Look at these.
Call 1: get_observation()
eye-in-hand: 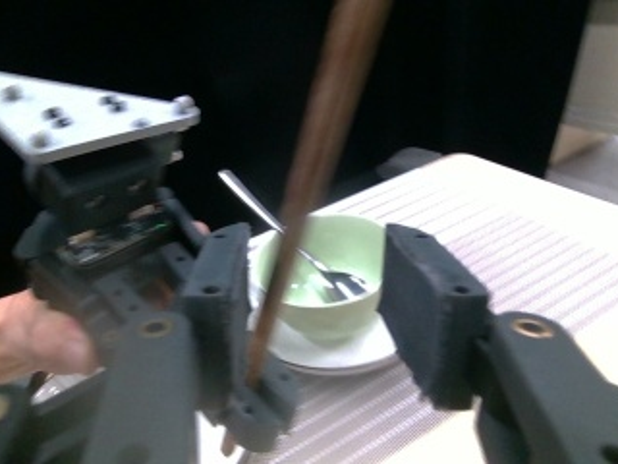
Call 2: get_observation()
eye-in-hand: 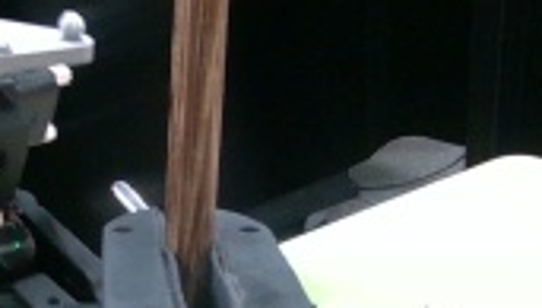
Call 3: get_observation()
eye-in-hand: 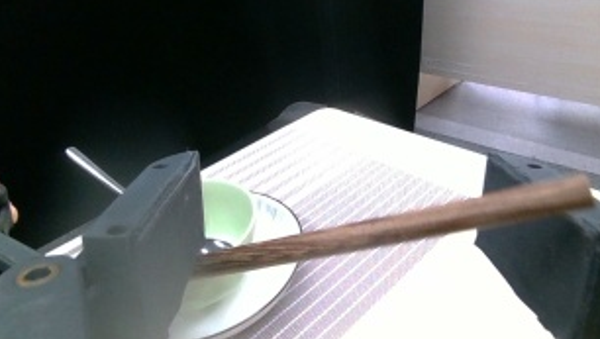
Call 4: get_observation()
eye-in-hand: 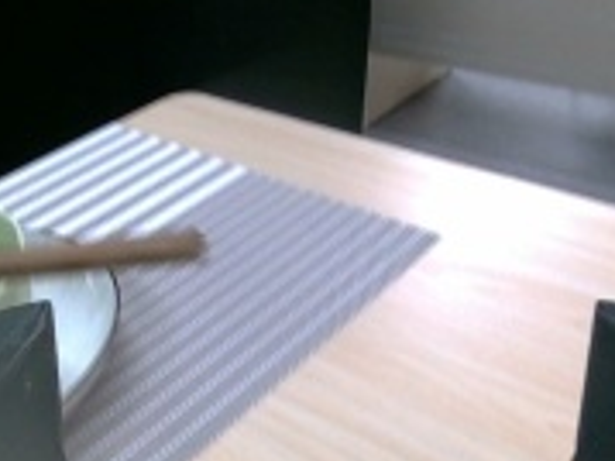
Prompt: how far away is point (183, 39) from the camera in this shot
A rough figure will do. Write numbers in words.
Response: one hundred seventy-two centimetres

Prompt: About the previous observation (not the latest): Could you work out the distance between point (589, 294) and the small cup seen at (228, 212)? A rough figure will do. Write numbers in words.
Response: thirty-five centimetres

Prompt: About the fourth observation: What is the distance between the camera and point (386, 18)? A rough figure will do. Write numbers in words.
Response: one hundred seventy-six centimetres

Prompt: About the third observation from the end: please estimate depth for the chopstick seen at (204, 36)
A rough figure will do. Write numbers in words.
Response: nine centimetres

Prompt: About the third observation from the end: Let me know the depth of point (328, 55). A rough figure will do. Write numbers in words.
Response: one hundred sixty-nine centimetres

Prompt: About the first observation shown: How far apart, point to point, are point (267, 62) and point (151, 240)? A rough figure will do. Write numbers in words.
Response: one hundred twenty-seven centimetres

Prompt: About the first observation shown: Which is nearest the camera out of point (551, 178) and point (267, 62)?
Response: point (267, 62)

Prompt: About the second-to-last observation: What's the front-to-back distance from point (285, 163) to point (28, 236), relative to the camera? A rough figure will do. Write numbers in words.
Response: seventy centimetres

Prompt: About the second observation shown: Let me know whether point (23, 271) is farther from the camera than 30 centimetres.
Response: no

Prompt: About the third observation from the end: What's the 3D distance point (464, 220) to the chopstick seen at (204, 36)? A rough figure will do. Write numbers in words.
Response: forty-eight centimetres

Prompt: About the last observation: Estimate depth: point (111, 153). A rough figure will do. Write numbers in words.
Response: fifty-six centimetres

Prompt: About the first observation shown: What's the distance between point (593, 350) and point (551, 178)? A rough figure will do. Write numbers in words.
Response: one hundred sixty-five centimetres

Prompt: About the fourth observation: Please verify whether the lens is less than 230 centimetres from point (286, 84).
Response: yes

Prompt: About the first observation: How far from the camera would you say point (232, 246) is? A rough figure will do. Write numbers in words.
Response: ten centimetres

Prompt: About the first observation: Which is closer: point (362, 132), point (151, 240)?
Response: point (151, 240)

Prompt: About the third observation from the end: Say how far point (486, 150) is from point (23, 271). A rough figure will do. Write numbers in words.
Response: one hundred sixty-one centimetres

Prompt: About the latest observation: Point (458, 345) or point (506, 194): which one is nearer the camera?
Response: point (458, 345)

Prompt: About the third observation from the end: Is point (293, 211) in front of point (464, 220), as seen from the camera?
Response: no

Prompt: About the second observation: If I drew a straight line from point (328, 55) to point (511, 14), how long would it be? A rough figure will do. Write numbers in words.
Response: thirty-eight centimetres

